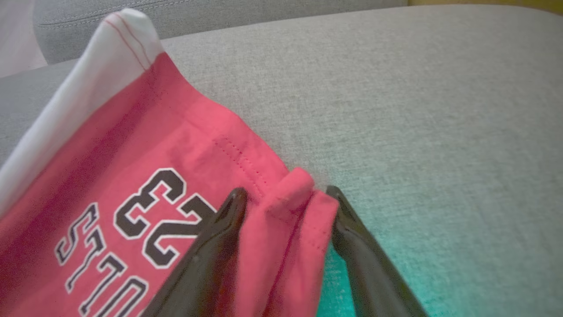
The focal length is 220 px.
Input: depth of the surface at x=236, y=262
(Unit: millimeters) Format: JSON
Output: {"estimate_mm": 83}
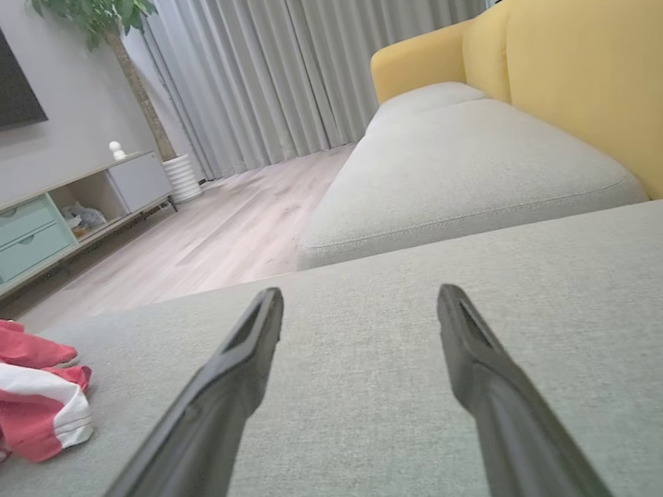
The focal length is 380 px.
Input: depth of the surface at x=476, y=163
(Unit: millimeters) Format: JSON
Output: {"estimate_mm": 663}
